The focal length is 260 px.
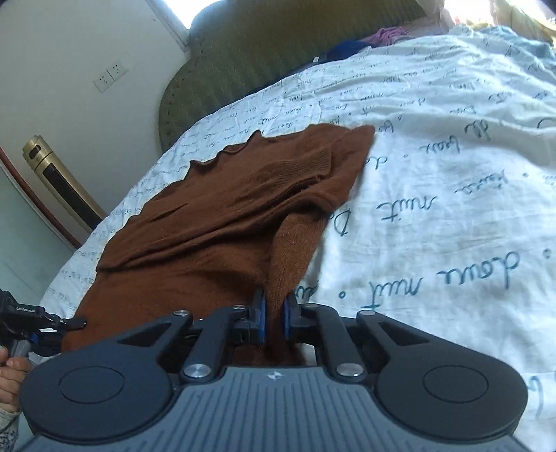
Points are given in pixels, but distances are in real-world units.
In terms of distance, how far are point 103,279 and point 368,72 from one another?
2.034ft

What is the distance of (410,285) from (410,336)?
6.9 centimetres

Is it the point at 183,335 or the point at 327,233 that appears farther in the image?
the point at 327,233

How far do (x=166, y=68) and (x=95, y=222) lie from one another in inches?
32.55

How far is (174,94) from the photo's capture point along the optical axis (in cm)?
106.9

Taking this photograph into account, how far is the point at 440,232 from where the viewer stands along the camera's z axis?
5.47 inches

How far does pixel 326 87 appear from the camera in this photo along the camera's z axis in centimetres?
46.9

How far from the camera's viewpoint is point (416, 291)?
12.5 centimetres

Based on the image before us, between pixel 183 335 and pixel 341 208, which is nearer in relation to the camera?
pixel 183 335

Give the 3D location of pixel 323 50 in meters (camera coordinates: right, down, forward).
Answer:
(0.283, -1.052, 1.203)

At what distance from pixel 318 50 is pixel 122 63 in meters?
1.06

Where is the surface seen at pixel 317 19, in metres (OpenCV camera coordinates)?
(0.244, -1.220, 1.098)

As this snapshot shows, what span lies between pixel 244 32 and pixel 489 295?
1431mm

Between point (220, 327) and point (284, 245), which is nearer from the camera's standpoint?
point (220, 327)

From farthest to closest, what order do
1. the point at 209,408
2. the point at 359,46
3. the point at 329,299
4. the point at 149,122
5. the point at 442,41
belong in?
the point at 149,122, the point at 359,46, the point at 442,41, the point at 329,299, the point at 209,408

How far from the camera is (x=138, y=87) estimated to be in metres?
1.02

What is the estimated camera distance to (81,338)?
25.6 centimetres

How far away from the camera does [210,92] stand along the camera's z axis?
112.3cm

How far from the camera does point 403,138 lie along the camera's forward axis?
0.23 metres

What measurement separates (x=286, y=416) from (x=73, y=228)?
63.49 inches

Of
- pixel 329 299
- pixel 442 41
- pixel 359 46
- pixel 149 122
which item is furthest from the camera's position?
pixel 149 122

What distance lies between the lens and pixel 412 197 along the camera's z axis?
0.17 metres

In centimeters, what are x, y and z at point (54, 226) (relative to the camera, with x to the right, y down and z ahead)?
(-122.9, -4.0, 106.5)
